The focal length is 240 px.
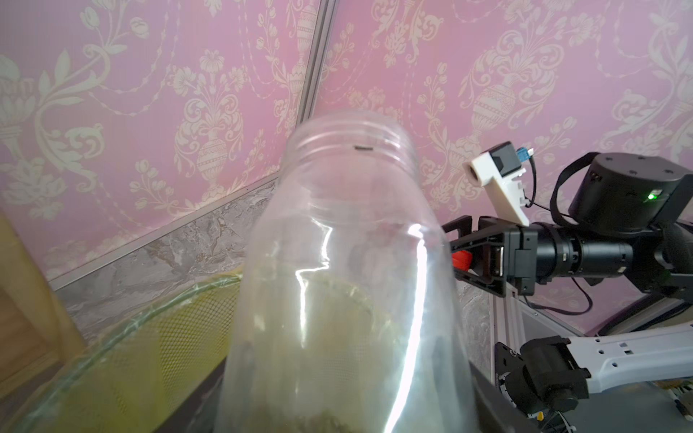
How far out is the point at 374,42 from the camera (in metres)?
0.631

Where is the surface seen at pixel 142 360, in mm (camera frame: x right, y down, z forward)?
(-129, 88, 155)

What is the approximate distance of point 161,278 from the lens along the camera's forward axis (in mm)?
440

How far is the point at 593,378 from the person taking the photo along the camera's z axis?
1.186 feet

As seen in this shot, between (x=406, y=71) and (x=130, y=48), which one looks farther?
(x=406, y=71)

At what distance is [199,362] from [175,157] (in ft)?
1.366

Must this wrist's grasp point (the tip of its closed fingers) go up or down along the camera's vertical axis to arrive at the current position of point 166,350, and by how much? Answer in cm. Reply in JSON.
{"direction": "down", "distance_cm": 4.1}

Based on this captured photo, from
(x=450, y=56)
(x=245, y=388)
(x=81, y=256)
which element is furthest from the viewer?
(x=450, y=56)

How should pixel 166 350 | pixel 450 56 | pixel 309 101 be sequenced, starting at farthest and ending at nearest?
pixel 309 101, pixel 450 56, pixel 166 350

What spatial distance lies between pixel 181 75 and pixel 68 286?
37.0cm

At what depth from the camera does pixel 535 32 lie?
0.490m

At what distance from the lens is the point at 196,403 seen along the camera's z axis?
0.064 meters

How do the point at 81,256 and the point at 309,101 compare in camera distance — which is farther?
the point at 309,101

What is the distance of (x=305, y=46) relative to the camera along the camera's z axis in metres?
0.654

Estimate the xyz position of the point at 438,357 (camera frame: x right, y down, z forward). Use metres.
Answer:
(0.025, 0.035, 0.064)

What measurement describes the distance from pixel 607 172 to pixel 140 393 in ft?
1.366

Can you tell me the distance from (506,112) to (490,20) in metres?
0.184

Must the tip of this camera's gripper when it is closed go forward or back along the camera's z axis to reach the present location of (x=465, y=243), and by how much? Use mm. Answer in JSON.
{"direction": "forward", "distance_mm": 162}

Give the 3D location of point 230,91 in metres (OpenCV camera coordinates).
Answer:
(-0.244, -0.244, 0.523)

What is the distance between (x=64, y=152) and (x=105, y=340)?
1.175 feet

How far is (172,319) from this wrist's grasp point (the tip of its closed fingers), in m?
0.133

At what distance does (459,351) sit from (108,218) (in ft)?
1.893

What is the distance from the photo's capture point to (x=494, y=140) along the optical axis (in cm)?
59.6

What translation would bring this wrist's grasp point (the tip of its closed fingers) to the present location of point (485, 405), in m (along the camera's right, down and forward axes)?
(0.037, -0.003, -0.032)

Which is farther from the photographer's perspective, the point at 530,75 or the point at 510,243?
the point at 530,75

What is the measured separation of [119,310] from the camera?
0.382 m

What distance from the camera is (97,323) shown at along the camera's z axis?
1.189 feet
